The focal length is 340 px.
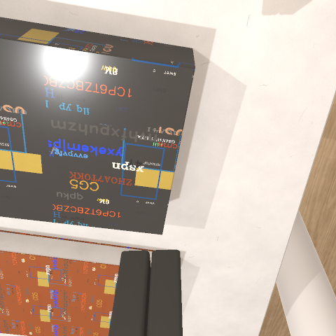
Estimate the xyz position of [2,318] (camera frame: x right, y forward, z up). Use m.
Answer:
(-0.201, 0.420, -0.183)

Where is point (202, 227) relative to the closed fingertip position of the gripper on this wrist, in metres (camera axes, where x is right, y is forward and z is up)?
(0.042, 0.242, -0.026)

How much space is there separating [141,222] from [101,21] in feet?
0.534

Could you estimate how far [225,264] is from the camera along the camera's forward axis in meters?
0.396

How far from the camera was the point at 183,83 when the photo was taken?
8.81 inches

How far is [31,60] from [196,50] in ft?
0.379

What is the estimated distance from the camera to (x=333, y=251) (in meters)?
1.629

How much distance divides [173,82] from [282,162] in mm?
143

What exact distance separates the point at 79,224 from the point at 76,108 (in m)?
0.113

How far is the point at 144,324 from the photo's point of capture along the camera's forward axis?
92 mm

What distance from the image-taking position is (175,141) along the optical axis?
0.250 m

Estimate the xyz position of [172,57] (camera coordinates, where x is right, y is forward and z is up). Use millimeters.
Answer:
(3, 228, 74)

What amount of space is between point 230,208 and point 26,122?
0.206 meters

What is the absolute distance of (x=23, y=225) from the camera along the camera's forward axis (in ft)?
1.196

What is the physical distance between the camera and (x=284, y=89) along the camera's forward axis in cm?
27.0

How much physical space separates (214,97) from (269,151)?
74 millimetres

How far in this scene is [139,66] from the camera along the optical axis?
218 mm

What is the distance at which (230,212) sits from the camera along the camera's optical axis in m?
0.349

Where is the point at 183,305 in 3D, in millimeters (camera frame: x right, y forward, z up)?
(21, 446, -180)
